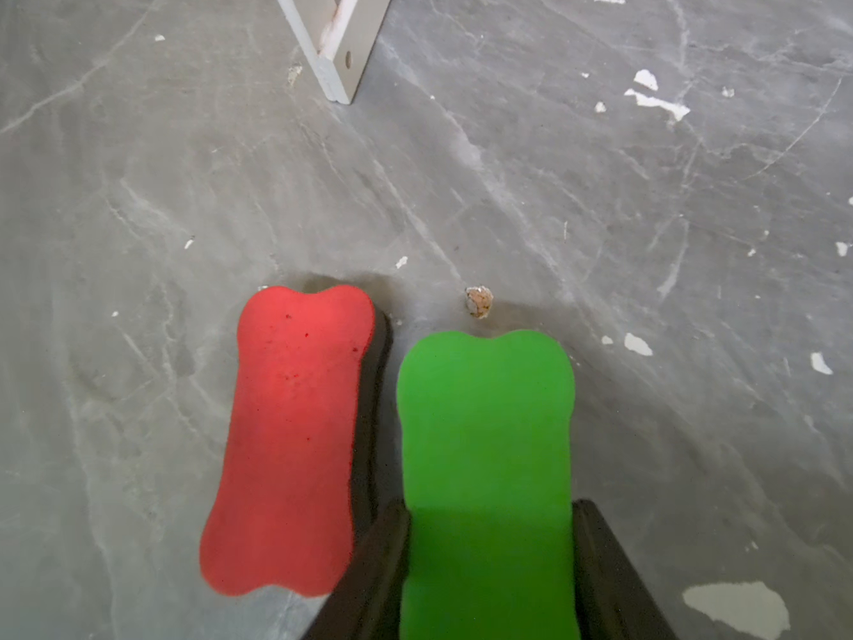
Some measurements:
63 mm of clearance, enough for the red eraser at (292,436)?
A) Yes
B) No
A) Yes
Camera distance of the red eraser at (292,436)?
A) 58 mm
B) 107 mm
B) 107 mm
Estimate how far the green eraser at (483,422) lies from the red eraser at (292,436) in the physical scene.
A) 80 mm
B) 51 mm
C) 32 mm
D) 126 mm
B) 51 mm
